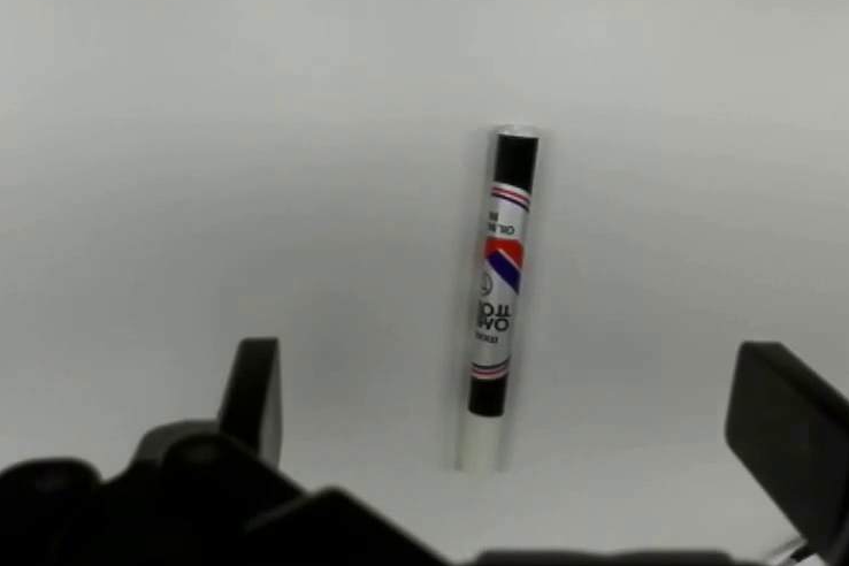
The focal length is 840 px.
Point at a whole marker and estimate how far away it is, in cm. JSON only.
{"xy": [496, 304], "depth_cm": 34.0}
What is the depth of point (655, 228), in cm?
34.7
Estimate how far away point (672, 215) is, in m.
0.346
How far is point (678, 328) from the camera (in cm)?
35.6
